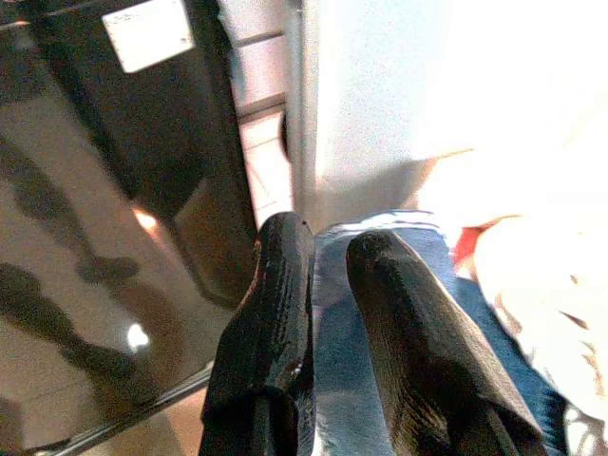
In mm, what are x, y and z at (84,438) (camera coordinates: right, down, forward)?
(-468, 458, 819)

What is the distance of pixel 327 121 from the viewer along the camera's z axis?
0.345 m

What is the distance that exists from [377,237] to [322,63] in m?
0.243

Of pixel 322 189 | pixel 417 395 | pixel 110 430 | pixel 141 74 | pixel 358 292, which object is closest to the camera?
pixel 417 395

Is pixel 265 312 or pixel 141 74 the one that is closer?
pixel 265 312

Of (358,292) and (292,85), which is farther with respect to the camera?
(292,85)

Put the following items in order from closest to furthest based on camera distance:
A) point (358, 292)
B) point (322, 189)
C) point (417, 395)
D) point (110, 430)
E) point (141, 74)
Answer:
point (417, 395) → point (358, 292) → point (141, 74) → point (322, 189) → point (110, 430)

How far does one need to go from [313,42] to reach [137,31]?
132 mm

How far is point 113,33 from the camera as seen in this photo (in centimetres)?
28.1

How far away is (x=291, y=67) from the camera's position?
31.1 cm

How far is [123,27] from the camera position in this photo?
0.281m

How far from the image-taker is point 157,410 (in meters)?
0.828

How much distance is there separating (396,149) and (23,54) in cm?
28.7

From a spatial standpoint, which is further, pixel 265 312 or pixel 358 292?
pixel 358 292

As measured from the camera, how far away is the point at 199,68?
1.096 feet

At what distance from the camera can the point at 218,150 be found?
0.420m

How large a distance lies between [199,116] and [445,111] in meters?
0.224

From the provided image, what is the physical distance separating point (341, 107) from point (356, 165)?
7.2cm

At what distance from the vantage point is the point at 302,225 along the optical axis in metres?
0.097

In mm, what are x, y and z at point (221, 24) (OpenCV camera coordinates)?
(-69, -168, 324)

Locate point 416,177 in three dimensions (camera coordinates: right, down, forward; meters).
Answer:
(0.096, -0.040, 0.331)

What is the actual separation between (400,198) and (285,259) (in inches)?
12.07

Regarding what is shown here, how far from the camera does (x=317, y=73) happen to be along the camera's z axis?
0.302 m
